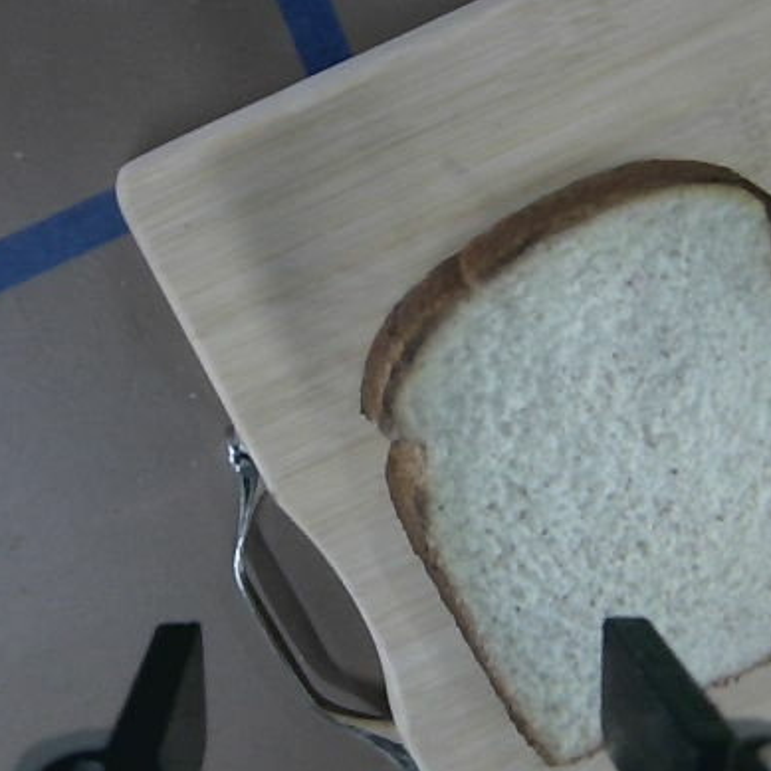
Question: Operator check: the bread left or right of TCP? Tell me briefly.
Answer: It's right for the bread.

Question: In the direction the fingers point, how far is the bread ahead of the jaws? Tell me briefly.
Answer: 4.0 centimeters along the approach axis.

